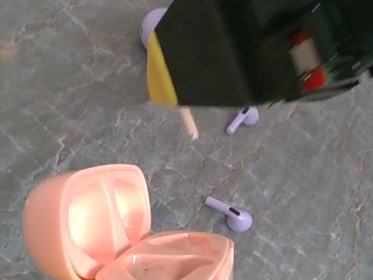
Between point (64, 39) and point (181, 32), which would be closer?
point (181, 32)

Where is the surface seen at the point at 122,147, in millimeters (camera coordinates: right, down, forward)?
(-42, 5, 277)

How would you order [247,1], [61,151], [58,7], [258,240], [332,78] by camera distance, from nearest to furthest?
[332,78] < [247,1] < [61,151] < [258,240] < [58,7]

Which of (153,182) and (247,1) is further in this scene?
(153,182)

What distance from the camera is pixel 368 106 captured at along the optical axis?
0.42m

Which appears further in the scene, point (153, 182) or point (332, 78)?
point (153, 182)

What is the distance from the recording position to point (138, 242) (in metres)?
0.09

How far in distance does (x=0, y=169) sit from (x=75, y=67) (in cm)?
9.3

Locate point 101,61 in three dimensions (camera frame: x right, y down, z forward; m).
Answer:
(-0.061, -0.056, 0.308)

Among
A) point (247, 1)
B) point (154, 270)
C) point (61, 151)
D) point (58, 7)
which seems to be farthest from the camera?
point (58, 7)

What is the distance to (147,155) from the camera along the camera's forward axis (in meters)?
0.28

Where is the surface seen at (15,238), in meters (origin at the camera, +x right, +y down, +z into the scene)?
(-0.090, 0.052, 0.219)

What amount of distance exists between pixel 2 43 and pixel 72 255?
9.84 inches

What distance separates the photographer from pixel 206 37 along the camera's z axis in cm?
17.3

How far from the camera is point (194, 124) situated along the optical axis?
31.2 cm

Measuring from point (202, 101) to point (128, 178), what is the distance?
0.09 meters

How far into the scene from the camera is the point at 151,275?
0.244ft

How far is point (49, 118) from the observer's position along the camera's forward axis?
0.871ft

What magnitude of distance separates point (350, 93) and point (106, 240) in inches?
15.14

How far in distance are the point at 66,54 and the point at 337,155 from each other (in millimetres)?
230

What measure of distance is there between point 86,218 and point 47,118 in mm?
202

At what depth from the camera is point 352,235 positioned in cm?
32.3

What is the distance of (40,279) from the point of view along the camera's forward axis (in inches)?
8.40
